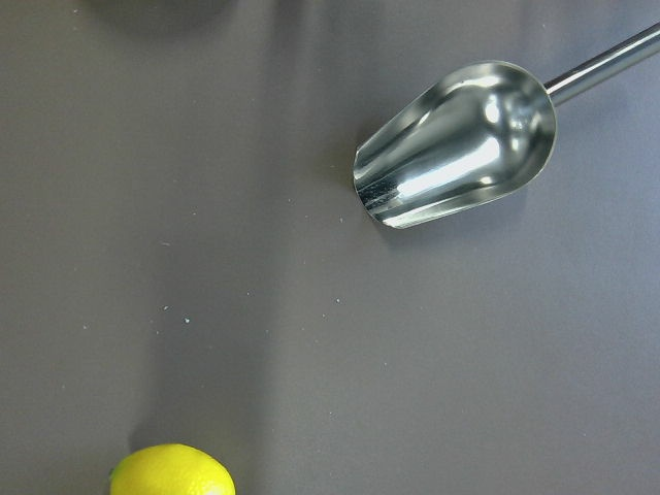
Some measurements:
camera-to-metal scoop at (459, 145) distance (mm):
357
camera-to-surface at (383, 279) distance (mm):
376
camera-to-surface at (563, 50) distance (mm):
382
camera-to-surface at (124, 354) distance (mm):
372
